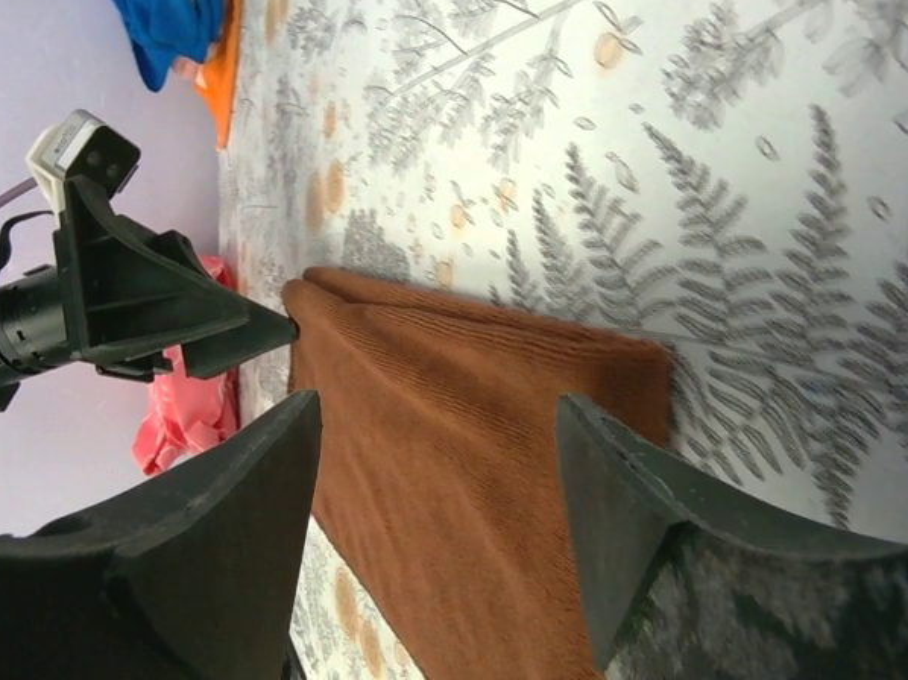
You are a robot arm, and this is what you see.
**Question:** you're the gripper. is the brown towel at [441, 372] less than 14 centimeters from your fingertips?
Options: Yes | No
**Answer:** Yes

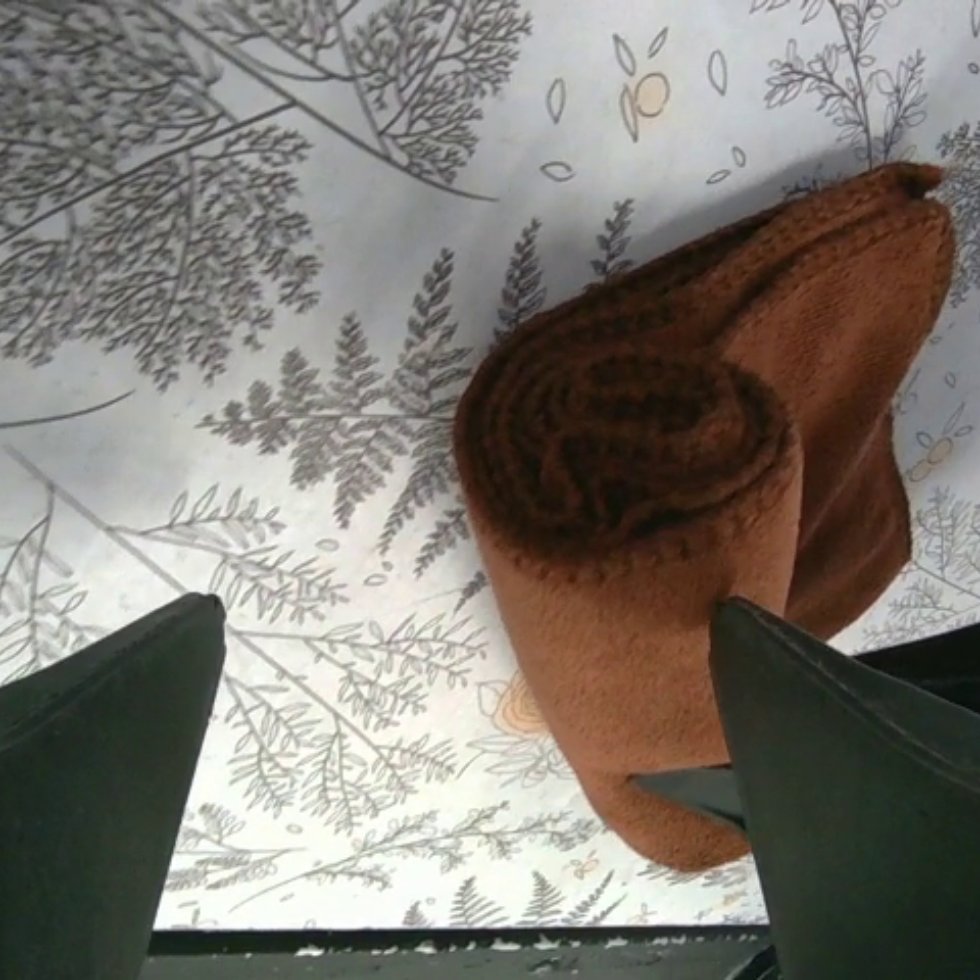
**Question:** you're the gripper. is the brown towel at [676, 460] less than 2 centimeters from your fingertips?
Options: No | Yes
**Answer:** No

